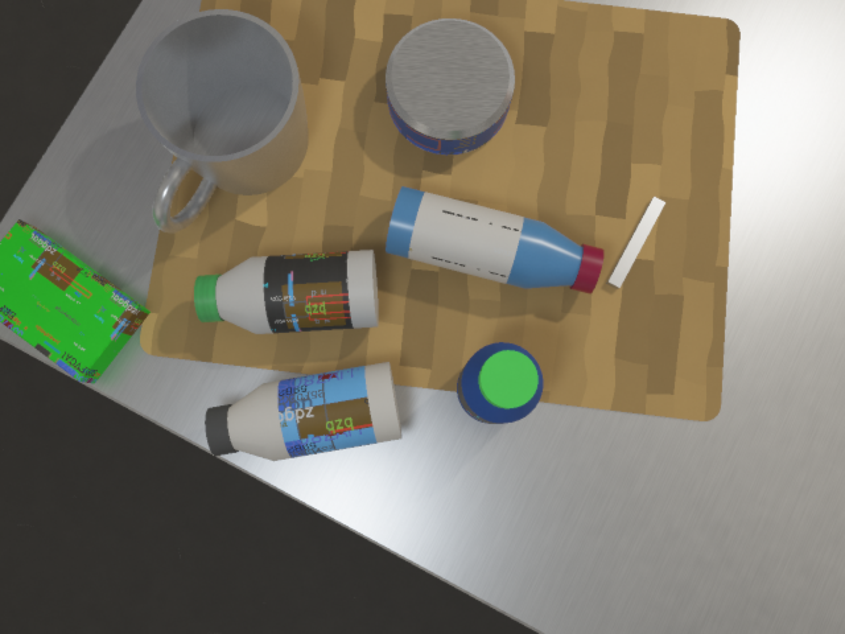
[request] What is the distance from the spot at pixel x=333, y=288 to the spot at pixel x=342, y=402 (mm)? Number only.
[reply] 68
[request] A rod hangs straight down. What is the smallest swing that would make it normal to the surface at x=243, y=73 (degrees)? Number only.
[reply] 83
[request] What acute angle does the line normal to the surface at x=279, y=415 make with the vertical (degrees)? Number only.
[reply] 5
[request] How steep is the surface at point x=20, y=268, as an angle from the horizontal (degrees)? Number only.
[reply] 0
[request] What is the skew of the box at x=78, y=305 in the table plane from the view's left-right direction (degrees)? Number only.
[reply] 35
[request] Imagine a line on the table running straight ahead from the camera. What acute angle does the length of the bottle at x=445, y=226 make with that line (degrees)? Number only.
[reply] 75
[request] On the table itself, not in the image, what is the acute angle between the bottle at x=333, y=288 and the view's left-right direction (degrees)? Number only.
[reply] 4
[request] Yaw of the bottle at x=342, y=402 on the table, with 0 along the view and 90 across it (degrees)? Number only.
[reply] 80
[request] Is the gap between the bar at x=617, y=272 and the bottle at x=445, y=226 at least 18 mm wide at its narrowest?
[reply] nope
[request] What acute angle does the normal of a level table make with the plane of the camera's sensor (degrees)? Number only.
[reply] 81
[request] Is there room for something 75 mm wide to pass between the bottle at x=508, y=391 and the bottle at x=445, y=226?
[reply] nope
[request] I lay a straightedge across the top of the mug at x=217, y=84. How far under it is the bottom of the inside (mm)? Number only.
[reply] 74
